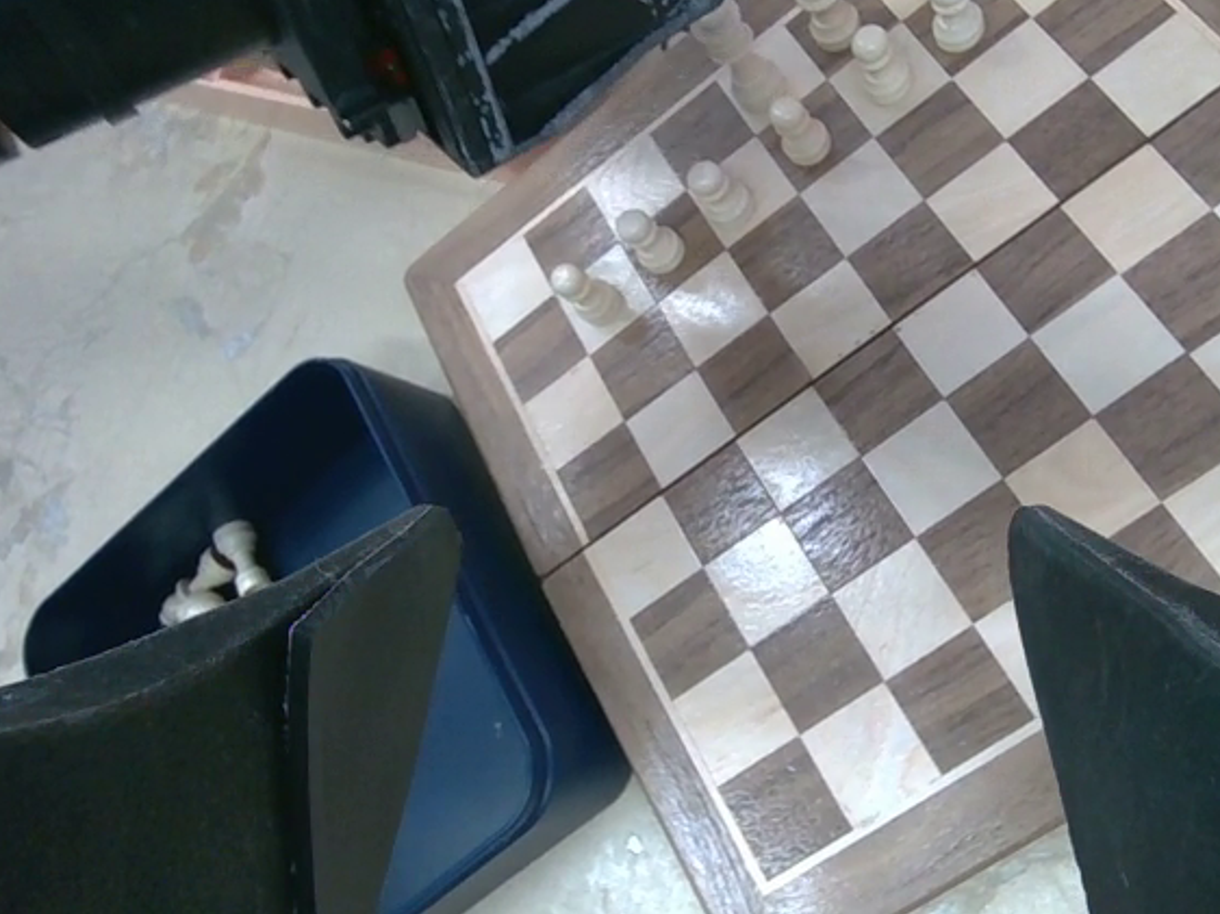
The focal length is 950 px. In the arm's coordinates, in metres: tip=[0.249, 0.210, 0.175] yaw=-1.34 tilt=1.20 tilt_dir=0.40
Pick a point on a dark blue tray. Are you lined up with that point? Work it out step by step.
Dark blue tray: at (348, 448)
Spot straight below the gripper: (921, 599)
Gap right in the image ≈ -0.240 m
Gap up in the image ≈ 0.072 m
Image right, in the arm's axes = (cos(yaw), sin(yaw)) = (cos(-1.34), sin(-1.34)) = (0.229, -0.973)
Image up, in the arm's axes = (-sin(yaw), cos(yaw)) = (0.973, 0.229)
Move = gap right × image right + gap up × image up = -0.240 × (0.229, -0.973) + 0.072 × (0.973, 0.229) = (0.015, 0.250) m
Goal = tip + move = (0.249, 0.210) + (0.015, 0.250) = (0.264, 0.460) m
Distance to move = √(0.015² + 0.250²) = 0.250 m
Lined up (within 0.02 m)? 0.250 ≥ 0.02, so no
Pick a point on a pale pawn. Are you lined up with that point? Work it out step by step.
Pale pawn: at (802, 133)
Spot straight below the gripper: (921, 599)
Gap right in the image ≈ -0.027 m
Gap up in the image ≈ 0.147 m
Image right, in the arm's axes = (cos(yaw), sin(yaw)) = (cos(-1.34), sin(-1.34)) = (0.229, -0.973)
Image up, in the arm's axes = (-sin(yaw), cos(yaw)) = (0.973, 0.229)
Move = gap right × image right + gap up × image up = -0.027 × (0.229, -0.973) + 0.147 × (0.973, 0.229) = (0.137, 0.060) m
Goal = tip + move = (0.249, 0.210) + (0.137, 0.060) = (0.386, 0.270) m
Distance to move = √(0.137² + 0.060²) = 0.150 m
Lined up (within 0.02 m)? 0.150 ≥ 0.02, so no
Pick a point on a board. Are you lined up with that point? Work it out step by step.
Board: at (1123, 296)
Spot straight below the gripper: (921, 599)
Gap right in the image ≈ 0.063 m
Gap up in the image ≈ 0.083 m
Image right, in the arm's axes = (cos(yaw), sin(yaw)) = (cos(-1.34), sin(-1.34)) = (0.229, -0.973)
Image up, in the arm's axes = (-sin(yaw), cos(yaw)) = (0.973, 0.229)
Move = gap right × image right + gap up × image up = 0.063 × (0.229, -0.973) + 0.083 × (0.973, 0.229) = (0.095, -0.042) m
Goal = tip + move = (0.249, 0.210) + (0.095, -0.042) = (0.344, 0.168) m
Distance to move = √(0.095² + (-0.042)²) = 0.104 m
Lined up (within 0.02 m)? 0.104 ≥ 0.02, so no
